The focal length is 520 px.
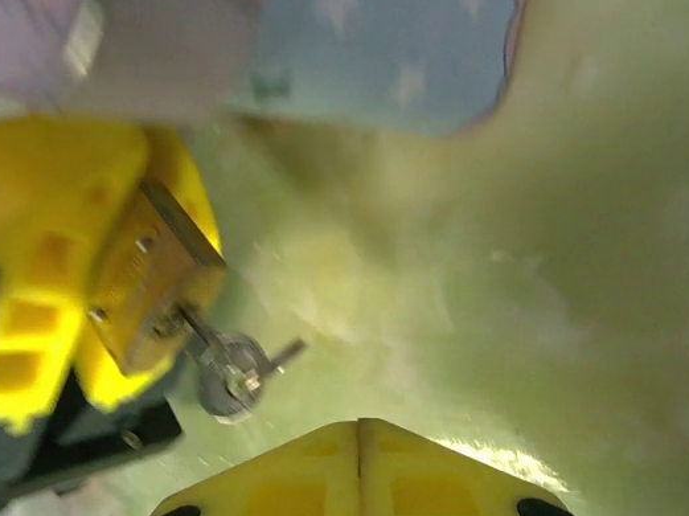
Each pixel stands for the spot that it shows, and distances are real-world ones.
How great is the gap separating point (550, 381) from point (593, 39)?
0.06 m

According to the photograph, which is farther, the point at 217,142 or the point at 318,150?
the point at 217,142

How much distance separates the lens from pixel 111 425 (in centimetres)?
13.3

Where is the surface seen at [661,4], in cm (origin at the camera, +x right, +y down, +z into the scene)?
(4.8, -3.8, 7.6)

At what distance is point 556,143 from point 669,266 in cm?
2.7

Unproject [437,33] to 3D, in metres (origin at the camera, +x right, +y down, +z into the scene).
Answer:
(0.014, -0.033, 0.074)

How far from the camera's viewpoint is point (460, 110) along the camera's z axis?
0.298ft

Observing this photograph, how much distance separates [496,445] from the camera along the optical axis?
0.10m

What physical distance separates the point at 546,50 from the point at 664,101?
0.83 inches

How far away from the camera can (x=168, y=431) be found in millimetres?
154

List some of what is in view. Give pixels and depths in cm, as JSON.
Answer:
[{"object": "brass padlock", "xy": [154, 273], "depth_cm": 9.5}, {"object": "key", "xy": [220, 363], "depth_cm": 9.8}]

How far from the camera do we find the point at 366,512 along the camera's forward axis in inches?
2.46

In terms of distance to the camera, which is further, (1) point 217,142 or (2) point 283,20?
(1) point 217,142

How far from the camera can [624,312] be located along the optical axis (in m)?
0.08

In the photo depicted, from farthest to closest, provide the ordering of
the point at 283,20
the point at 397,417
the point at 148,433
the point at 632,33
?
the point at 148,433
the point at 397,417
the point at 632,33
the point at 283,20

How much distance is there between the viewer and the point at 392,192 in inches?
4.43

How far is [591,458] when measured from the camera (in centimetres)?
8.9

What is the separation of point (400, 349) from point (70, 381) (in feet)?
0.25
